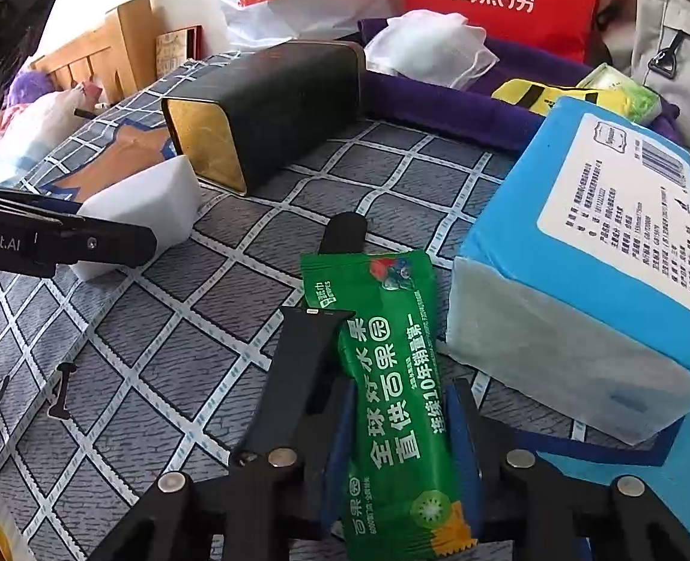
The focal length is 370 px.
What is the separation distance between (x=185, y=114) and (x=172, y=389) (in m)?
0.15

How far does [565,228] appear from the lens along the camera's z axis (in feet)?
0.31

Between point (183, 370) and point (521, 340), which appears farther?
point (183, 370)

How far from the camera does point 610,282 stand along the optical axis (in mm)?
81

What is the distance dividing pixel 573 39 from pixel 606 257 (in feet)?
1.18

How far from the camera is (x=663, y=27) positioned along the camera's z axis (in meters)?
0.20

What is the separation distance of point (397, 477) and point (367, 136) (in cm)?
21.4

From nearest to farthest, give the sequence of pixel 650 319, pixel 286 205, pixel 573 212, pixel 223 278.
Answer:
1. pixel 650 319
2. pixel 573 212
3. pixel 223 278
4. pixel 286 205

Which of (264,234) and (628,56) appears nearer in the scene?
(264,234)

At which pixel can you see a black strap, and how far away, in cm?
(298, 366), 12.7 cm

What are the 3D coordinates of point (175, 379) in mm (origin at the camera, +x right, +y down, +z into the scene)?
(-71, 39, 137)

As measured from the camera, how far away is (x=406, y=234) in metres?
0.18

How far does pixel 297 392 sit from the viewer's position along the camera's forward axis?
12.1cm

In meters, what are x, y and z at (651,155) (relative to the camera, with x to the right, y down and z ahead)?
(0.138, -0.061, 0.121)

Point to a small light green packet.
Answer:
(643, 101)

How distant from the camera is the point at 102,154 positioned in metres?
0.29

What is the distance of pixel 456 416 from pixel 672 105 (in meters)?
0.37

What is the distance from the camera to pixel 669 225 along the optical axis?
0.09 m

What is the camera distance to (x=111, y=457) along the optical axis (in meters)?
0.12

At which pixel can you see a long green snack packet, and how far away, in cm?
(394,396), 11.7 cm
